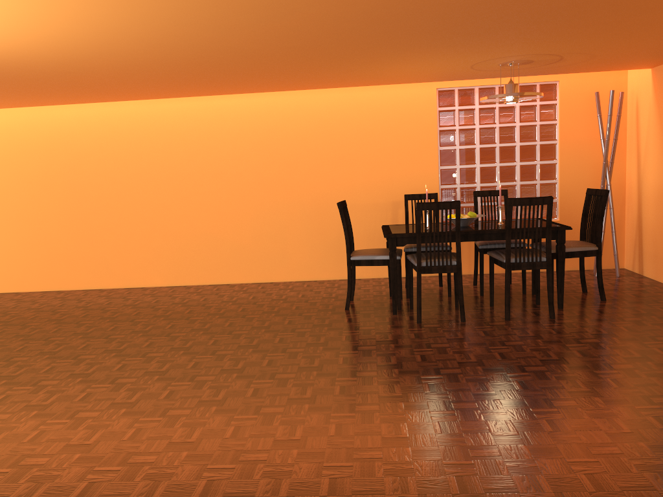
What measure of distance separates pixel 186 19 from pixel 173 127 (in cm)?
299

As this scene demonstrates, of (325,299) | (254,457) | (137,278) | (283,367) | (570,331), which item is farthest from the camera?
(137,278)

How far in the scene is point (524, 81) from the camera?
16.8 ft

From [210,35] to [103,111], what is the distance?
302 cm

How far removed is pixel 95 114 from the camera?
539 cm

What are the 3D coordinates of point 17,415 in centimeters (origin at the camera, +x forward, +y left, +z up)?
(262, 143, -76)

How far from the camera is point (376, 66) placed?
12.7 feet

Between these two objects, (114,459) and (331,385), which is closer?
(114,459)

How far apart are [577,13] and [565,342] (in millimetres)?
1740

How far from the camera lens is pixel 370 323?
3.87 m

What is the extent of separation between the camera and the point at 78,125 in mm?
5409

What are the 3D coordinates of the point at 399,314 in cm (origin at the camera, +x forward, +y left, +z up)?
(407, -48, -47)

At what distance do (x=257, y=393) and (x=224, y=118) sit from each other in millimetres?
3265

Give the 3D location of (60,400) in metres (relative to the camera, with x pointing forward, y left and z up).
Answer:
(2.78, 1.31, -0.73)

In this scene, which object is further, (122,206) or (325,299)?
(122,206)

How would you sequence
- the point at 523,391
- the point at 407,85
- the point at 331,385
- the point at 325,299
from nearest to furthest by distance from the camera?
the point at 523,391
the point at 331,385
the point at 325,299
the point at 407,85

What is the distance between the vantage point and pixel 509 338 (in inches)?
133

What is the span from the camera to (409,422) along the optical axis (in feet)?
7.68

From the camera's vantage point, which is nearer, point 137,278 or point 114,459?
point 114,459

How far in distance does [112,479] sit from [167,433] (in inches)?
14.2

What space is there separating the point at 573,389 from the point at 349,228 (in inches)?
88.1

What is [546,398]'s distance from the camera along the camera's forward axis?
250 cm

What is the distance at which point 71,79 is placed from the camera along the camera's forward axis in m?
3.79
